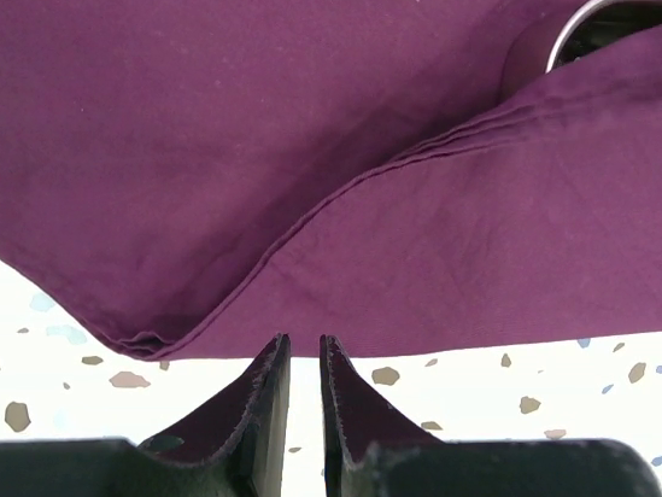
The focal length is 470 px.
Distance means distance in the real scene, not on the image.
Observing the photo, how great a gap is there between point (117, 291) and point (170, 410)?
8.2 centimetres

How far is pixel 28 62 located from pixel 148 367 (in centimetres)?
15.5

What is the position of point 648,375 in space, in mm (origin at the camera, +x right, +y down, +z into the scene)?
(235, 94, 340)

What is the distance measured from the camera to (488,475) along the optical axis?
0.03m

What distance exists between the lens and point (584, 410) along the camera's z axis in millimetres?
341

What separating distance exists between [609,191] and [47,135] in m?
0.25

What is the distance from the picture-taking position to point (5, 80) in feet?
0.62

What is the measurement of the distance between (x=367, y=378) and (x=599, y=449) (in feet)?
0.86

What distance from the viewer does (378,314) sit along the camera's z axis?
0.789 ft

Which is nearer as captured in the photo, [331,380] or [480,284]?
[331,380]

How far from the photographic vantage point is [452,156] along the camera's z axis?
8.19 inches

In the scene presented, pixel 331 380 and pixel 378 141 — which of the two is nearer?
pixel 331 380

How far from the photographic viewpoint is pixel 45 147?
7.91 inches

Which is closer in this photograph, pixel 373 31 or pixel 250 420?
pixel 250 420

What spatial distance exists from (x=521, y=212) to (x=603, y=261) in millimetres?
55

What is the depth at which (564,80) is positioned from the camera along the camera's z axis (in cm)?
19.1

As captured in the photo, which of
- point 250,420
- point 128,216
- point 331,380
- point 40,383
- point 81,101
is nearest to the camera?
point 250,420

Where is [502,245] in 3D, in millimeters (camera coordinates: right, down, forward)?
(80, -1, 219)

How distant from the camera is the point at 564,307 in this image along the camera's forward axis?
236 mm

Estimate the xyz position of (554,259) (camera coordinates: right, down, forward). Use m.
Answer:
(0.107, 0.006, 0.224)

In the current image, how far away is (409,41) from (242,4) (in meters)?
0.07

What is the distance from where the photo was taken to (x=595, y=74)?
0.626 feet

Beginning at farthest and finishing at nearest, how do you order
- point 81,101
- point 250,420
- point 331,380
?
1. point 81,101
2. point 331,380
3. point 250,420
